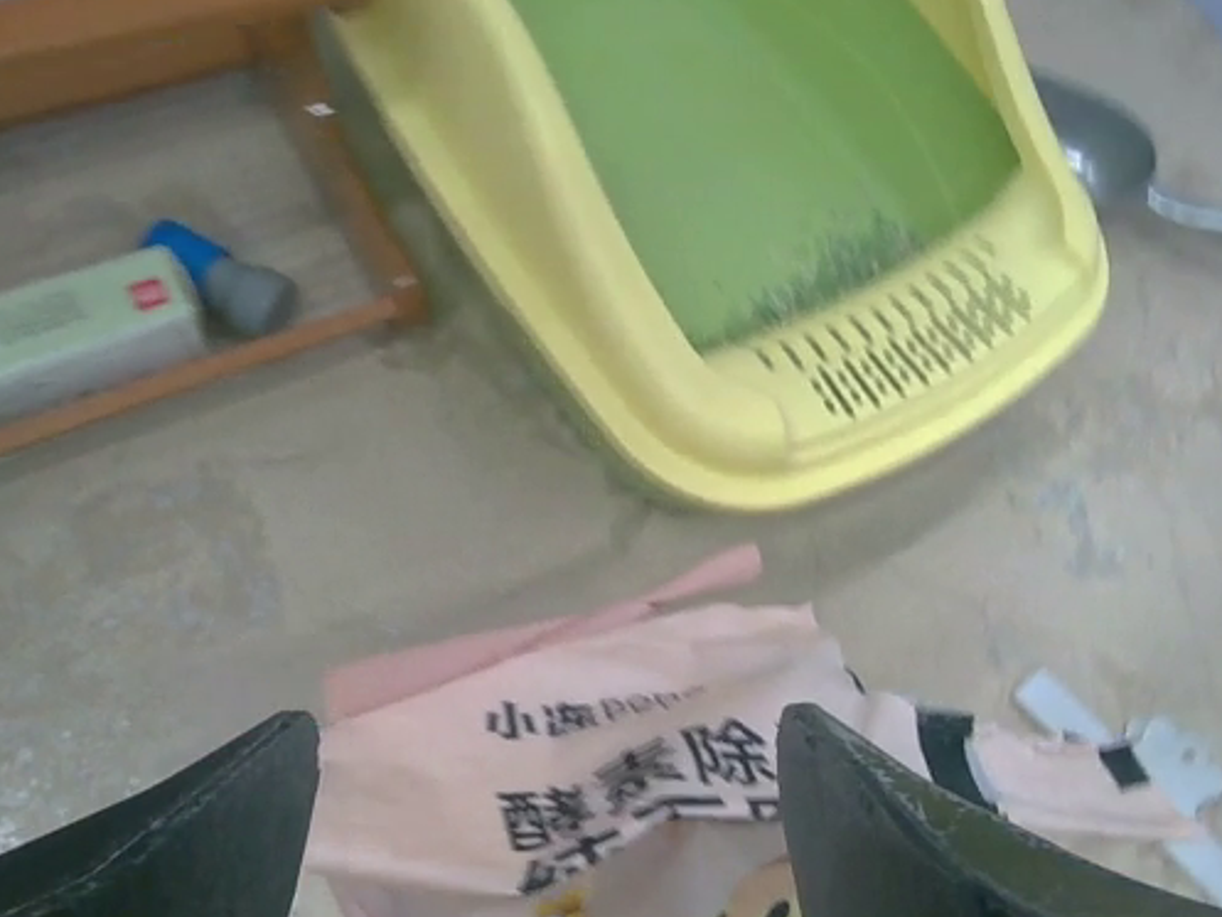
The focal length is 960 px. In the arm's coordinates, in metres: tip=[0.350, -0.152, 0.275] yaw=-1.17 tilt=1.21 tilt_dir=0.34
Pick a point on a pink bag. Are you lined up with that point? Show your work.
Pink bag: at (549, 795)
Spot straight below the gripper: (484, 814)
Offset right in the picture: about 0.016 m
Offset up in the picture: about 0.005 m
Picture right, in the arm's axes = (cos(yaw), sin(yaw)) = (cos(-1.17), sin(-1.17)) = (0.390, -0.921)
Picture up, in the arm's axes = (-sin(yaw), cos(yaw)) = (0.921, 0.390)
Move = offset right * picture right + offset up * picture up = 0.016 * (0.390, -0.921) + 0.005 * (0.921, 0.390) = (0.011, -0.013) m
Goal = tip + move = (0.350, -0.152) + (0.011, -0.013) = (0.361, -0.165) m
Distance to move = sqrt(0.011^2 + (-0.013)^2) = 0.017 m
Lined up (within 0.02 m)? 0.017 < 0.02, so yes
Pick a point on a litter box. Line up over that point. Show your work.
Litter box: at (778, 212)
Spot straight below the gripper: (484, 814)
Offset right in the picture: about 0.154 m
Offset up in the picture: about 0.335 m
Picture right, in the arm's axes = (cos(yaw), sin(yaw)) = (cos(-1.17), sin(-1.17)) = (0.390, -0.921)
Picture up, in the arm's axes = (-sin(yaw), cos(yaw)) = (0.921, 0.390)
Move = offset right * picture right + offset up * picture up = 0.154 * (0.390, -0.921) + 0.335 * (0.921, 0.390) = (0.369, -0.011) m
Goal = tip + move = (0.350, -0.152) + (0.369, -0.011) = (0.719, -0.163) m
Distance to move = sqrt(0.369^2 + (-0.011)^2) = 0.369 m
Already lined up (within 0.02 m)? 0.369 >= 0.02, so no
